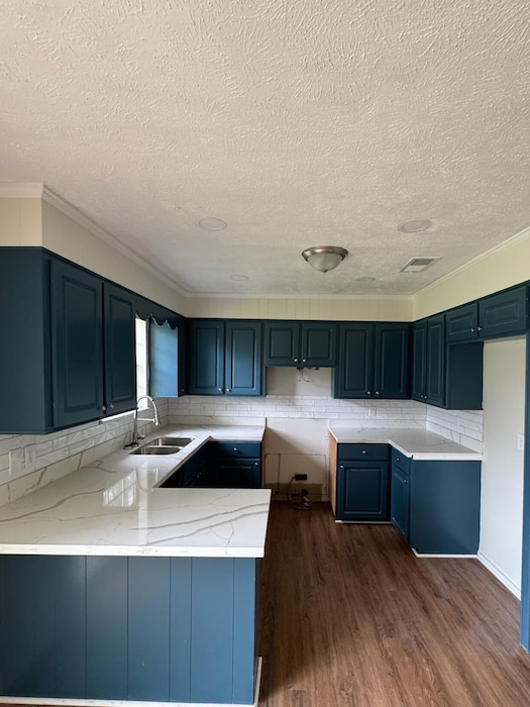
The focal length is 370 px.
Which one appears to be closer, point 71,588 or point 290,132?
point 290,132

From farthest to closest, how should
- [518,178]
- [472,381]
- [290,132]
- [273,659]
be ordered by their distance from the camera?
1. [472,381]
2. [273,659]
3. [518,178]
4. [290,132]

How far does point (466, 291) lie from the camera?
109 inches

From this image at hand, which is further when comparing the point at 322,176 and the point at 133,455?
the point at 133,455

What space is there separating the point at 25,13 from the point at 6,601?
2.17 meters

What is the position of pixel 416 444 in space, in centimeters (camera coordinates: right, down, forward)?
(145, 88, 337)

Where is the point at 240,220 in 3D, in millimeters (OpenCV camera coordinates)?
(-124, -713, 2086)

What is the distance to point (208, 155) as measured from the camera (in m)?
1.46

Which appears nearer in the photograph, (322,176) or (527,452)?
(322,176)

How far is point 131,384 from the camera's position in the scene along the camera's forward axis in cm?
266

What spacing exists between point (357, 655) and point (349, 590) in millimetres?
609

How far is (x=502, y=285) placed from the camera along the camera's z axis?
2299 mm

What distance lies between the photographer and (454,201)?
69.1 inches

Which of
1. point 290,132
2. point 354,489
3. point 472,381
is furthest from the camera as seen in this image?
point 354,489

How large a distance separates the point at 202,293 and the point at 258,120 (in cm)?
300

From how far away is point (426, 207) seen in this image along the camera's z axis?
1.84 m

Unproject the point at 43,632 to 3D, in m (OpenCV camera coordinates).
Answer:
(-1.03, 1.31, 1.66)

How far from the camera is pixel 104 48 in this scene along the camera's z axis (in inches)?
39.6

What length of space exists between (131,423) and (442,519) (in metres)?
2.88

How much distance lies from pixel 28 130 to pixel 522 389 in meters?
3.03

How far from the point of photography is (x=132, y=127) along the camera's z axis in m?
1.32

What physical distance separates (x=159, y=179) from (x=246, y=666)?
2.21 metres

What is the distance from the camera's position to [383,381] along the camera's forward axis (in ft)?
13.2
